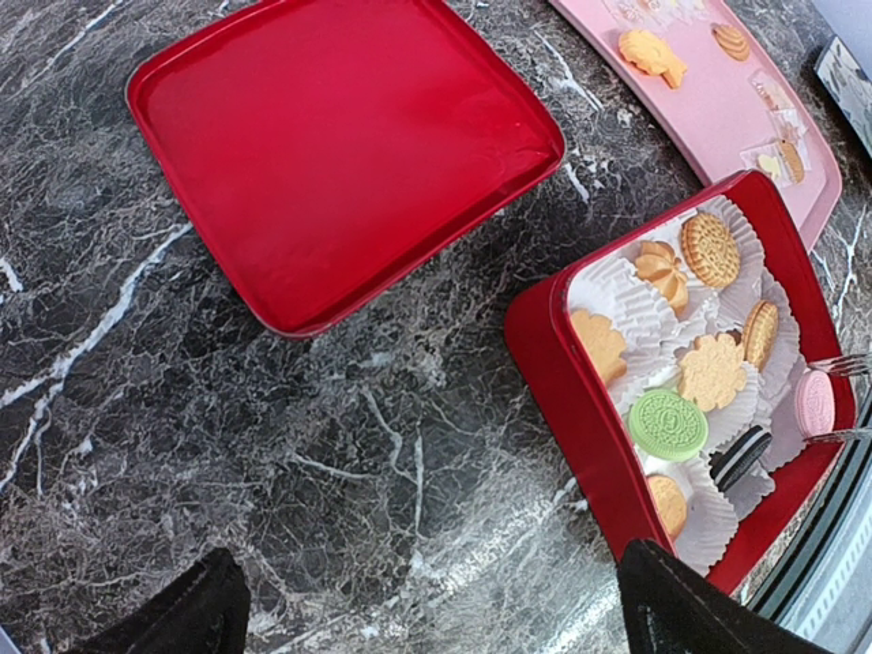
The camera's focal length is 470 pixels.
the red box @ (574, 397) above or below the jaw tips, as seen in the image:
above
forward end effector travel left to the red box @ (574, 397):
0.096m
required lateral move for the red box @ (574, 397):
right
